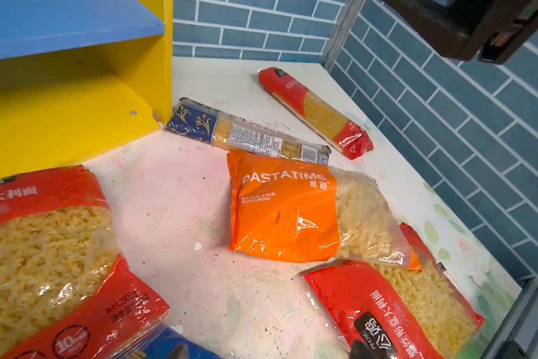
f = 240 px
[request] Is less or more of the red spaghetti pack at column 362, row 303 found on the photo's right half than on its left half?
[reply] More.
[request] If the red spaghetti pack were slid sideways to the nearer side edge of the photo, which edge would it reach, right or left?
[reply] Right.
